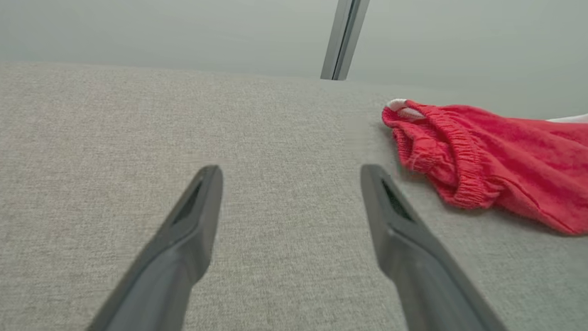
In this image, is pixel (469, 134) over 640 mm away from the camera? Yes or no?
No.
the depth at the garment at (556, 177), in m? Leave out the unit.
0.257
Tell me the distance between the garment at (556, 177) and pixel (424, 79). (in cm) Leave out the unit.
61.2
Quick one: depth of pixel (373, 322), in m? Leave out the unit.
0.181
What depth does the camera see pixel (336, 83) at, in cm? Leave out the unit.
41.5
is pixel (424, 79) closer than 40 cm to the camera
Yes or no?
No.
